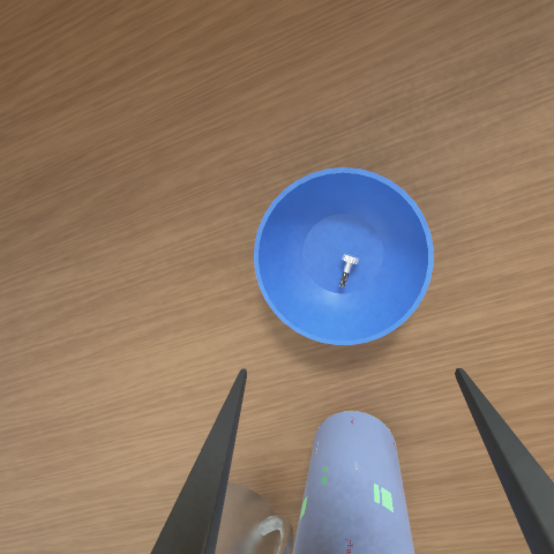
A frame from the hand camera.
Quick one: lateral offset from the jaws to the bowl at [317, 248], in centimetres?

Left: 1.2 cm.

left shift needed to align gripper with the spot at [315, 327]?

Yes.

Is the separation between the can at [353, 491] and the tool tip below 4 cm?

No.

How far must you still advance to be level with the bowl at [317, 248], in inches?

4.3 in.

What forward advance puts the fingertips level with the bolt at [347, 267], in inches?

3.7 in.

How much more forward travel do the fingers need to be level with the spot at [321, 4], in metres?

0.176 m.

